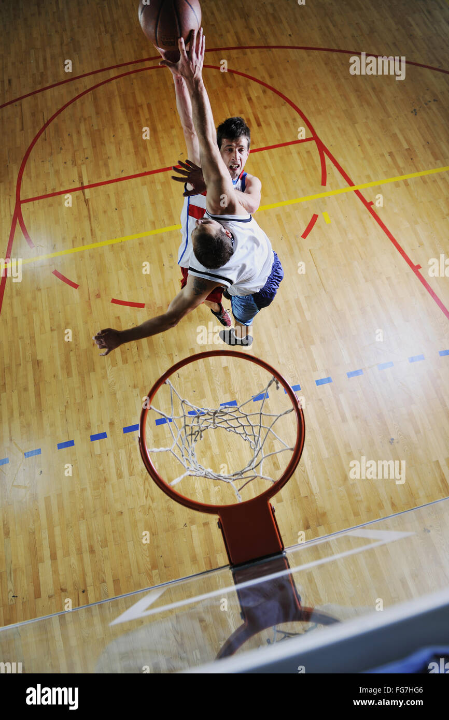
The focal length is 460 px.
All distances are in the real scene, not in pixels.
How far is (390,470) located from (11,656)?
2574 millimetres

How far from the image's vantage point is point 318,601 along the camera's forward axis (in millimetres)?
2021

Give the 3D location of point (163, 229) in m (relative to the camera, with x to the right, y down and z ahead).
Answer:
(-0.56, -1.19, 4.16)

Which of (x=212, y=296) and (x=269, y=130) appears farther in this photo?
(x=269, y=130)

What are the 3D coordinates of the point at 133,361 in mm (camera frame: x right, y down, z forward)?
(-730, 10, 3658)

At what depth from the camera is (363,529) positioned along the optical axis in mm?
2598

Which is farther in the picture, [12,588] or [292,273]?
[292,273]

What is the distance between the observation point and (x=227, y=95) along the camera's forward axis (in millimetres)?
4766

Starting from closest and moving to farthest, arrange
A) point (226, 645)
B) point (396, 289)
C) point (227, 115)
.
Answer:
point (226, 645) → point (396, 289) → point (227, 115)

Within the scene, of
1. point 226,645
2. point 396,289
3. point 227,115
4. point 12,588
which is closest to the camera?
point 226,645

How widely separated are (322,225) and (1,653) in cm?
382

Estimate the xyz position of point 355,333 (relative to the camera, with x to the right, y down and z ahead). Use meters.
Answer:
(1.08, -0.22, 3.75)

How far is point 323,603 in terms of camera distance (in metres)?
1.99

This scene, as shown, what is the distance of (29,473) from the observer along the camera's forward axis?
3.37m

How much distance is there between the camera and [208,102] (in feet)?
7.57

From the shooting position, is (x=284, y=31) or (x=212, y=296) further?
(x=284, y=31)

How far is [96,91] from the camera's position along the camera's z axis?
16.0ft

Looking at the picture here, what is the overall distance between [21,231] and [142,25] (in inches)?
90.0

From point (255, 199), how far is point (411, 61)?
301cm

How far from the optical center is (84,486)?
3.30m

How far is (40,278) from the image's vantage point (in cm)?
403

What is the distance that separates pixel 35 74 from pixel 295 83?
2.87m

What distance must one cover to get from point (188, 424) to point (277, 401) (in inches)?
27.5
